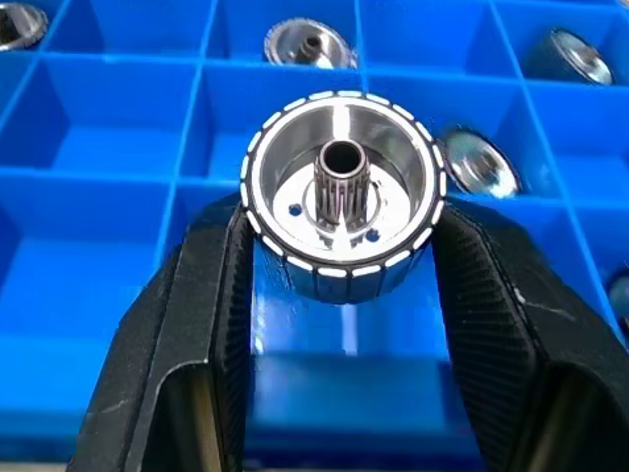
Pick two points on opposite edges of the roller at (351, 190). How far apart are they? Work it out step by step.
Physical size ≈ 3.6 cm
Opposite edges: (258, 237), (439, 147)
Size in the image = √((439 - 258)² + (237 - 147)²) = 202 px
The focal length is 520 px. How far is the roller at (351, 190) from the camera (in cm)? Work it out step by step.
Distance from the camera = focal length × physical size / size in the image = 520 × 3.6 / 202 = 9.3 cm
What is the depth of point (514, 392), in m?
0.062
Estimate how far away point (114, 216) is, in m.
0.151
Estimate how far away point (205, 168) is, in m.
0.176
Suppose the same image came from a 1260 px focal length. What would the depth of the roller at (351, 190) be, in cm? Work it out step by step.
Distance from the camera = focal length × physical size / size in the image = 1260 × 3.6 / 202 = 22.5 cm
